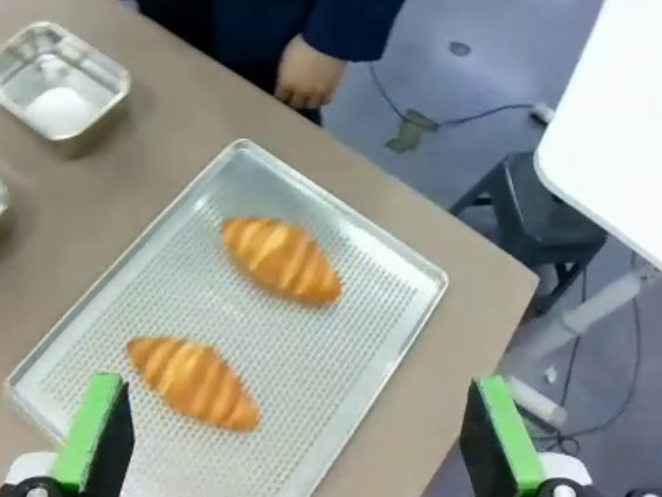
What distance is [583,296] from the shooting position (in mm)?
1730

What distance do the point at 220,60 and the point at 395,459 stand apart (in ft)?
1.93

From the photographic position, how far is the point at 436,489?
4.661 ft

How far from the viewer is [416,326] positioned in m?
0.65

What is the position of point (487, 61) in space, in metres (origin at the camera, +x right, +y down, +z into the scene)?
(0.600, -0.698, 2.137)

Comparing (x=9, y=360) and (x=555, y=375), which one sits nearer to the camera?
(x=9, y=360)

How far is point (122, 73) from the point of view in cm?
67.1

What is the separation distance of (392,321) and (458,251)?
12.7 cm

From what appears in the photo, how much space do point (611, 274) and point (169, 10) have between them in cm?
157.4

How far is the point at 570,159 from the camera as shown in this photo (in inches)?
32.17

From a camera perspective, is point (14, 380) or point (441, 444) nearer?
point (14, 380)

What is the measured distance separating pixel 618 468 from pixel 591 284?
1.876 feet

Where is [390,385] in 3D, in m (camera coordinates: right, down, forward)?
(0.063, 0.145, 0.622)

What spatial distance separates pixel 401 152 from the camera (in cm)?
187.6

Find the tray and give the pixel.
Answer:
[352,375]

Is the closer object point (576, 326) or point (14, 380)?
point (14, 380)

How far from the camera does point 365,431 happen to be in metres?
0.60

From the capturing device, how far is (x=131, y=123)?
2.305ft
